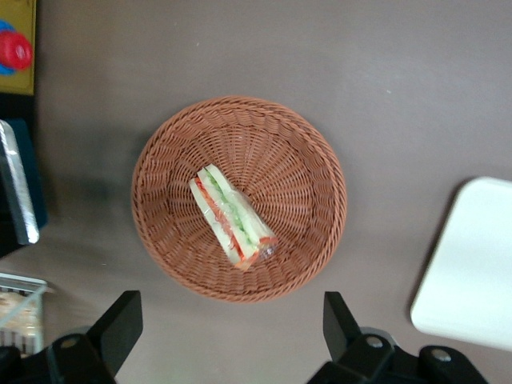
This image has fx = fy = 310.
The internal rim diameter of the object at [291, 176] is 27 centimetres.
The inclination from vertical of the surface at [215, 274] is 33°.
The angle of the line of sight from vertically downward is 16°.
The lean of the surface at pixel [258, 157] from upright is 88°.
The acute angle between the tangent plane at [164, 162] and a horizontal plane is 63°.
